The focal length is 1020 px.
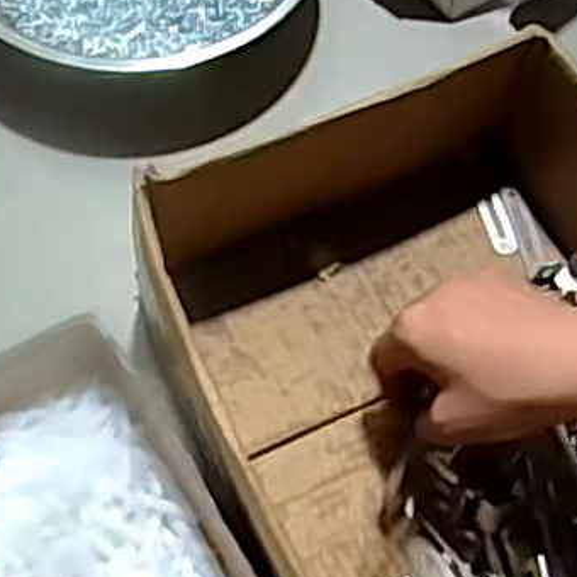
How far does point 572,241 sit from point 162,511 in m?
0.28

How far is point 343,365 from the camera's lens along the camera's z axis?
582mm

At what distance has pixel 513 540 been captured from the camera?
521mm

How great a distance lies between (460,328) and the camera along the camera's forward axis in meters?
0.47

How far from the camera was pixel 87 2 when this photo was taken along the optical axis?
66.8cm

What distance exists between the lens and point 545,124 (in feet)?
1.93

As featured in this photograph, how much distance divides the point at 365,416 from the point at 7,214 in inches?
9.99

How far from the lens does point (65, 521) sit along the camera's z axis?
519mm

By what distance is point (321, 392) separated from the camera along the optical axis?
576 millimetres

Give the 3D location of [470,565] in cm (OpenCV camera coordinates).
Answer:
(9.1, 13.6, 52.9)

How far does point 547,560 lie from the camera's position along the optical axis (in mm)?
511

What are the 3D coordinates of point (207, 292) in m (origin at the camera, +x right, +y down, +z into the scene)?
(-0.045, 0.002, 0.573)

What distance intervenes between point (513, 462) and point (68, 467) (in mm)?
224

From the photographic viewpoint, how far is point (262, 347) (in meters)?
0.59

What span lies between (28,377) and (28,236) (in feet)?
0.47

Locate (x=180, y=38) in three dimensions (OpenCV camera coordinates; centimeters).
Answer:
(-7.0, -16.4, 65.3)
